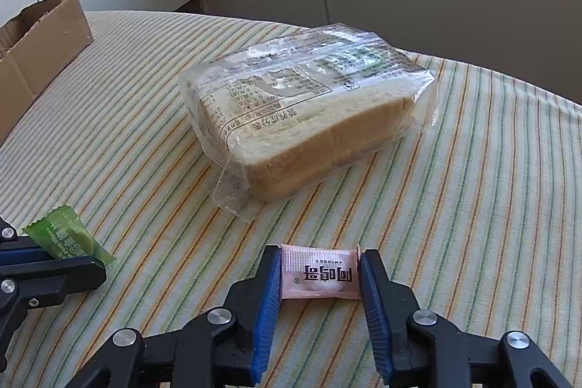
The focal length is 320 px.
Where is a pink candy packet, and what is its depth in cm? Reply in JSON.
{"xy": [320, 275], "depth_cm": 11.9}
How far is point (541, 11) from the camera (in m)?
0.378
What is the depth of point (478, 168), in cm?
15.3
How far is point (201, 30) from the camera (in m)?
0.240
